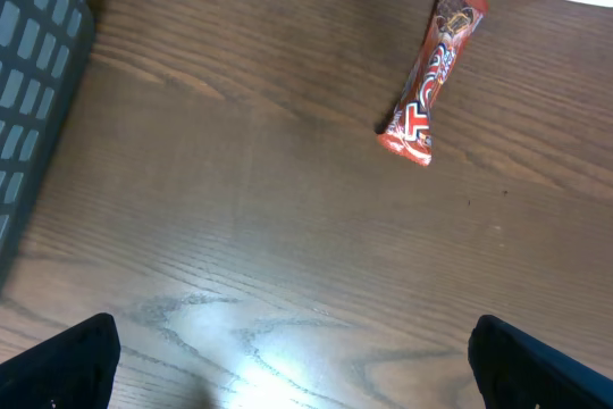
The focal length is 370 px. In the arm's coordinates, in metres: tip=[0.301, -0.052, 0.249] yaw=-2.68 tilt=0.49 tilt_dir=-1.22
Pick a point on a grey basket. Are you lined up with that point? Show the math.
Grey basket: pixel (9, 46)
Where the gripper would land: (276, 247)
Offset right in the picture ≈ -0.177 m
Offset up in the picture ≈ 0.140 m
Picture right, in the arm's axes = (cos(yaw), sin(yaw)) = (cos(-2.68), sin(-2.68)) = (-0.895, -0.445)
Picture up, in the arm's axes = (-sin(yaw), cos(yaw)) = (0.445, -0.895)
Move = offset right * picture right + offset up * picture up = -0.177 * (-0.895, -0.445) + 0.140 * (0.445, -0.895) = (0.221, -0.047) m
New position = tip + move = (0.301, -0.052) + (0.221, -0.047) = (0.522, -0.099) m
Distance to move = sqrt(0.221^2 + (-0.047)^2) = 0.226 m
Lined up (within 0.02 m)? 0.226 >= 0.02, so no
